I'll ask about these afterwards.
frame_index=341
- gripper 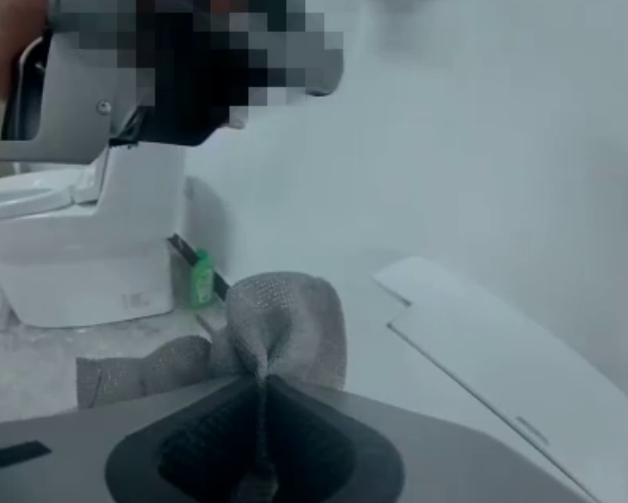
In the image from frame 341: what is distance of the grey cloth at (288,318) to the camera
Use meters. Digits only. 0.121
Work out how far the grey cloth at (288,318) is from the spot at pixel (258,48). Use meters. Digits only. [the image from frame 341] 0.133
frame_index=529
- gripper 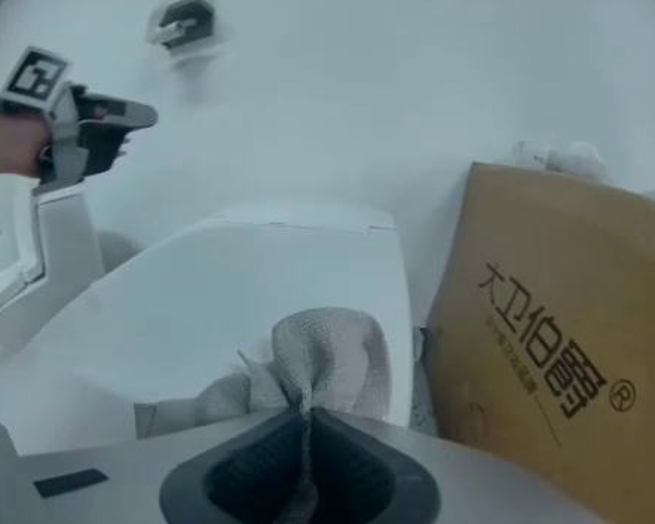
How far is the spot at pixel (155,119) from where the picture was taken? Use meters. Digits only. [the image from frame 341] 0.103
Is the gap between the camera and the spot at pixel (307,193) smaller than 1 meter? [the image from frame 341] yep
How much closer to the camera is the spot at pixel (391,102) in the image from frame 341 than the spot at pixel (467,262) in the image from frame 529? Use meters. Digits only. 0.151
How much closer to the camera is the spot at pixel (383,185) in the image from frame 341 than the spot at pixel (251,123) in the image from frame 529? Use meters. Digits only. 0.143
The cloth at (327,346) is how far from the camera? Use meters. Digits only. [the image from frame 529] 0.115
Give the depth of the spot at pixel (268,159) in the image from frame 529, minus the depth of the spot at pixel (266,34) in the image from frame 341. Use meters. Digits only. 0.563
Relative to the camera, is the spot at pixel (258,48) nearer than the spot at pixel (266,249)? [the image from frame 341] yep
